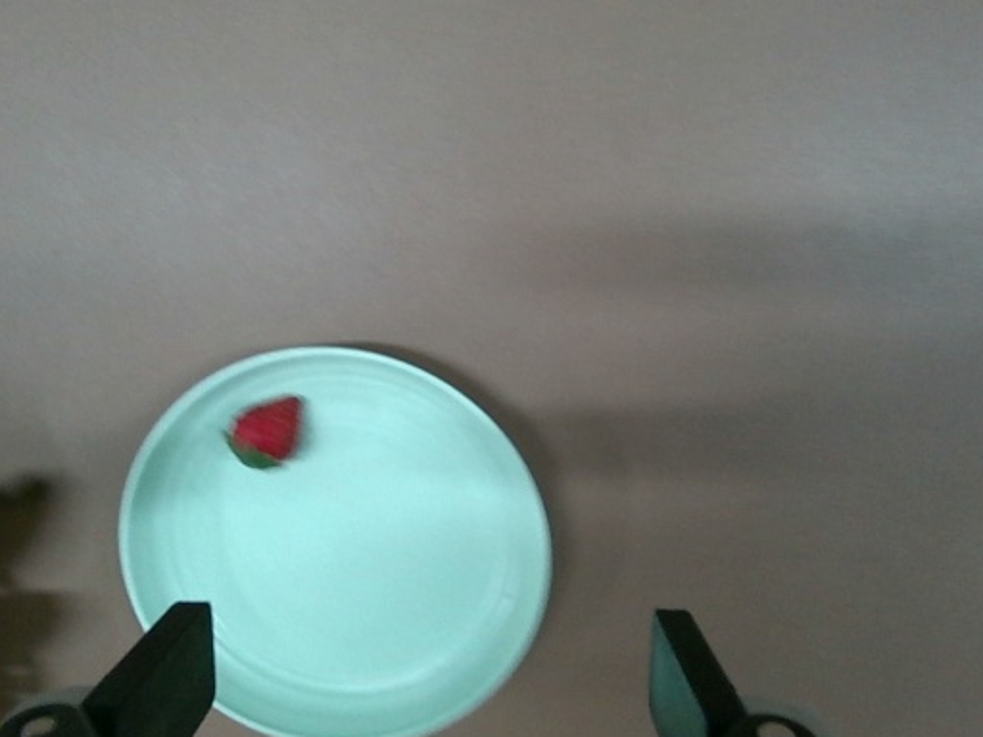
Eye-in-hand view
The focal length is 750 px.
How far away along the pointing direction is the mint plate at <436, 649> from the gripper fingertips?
I'd say 19.7 cm.
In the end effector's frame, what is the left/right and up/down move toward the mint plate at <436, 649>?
It's 1.2 cm left and 9.5 cm down.
